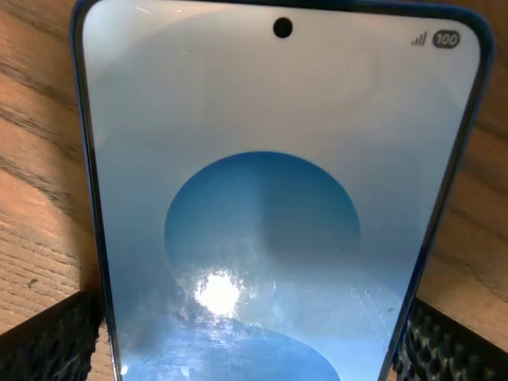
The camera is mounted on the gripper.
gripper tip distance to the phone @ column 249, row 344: 1 centimeter
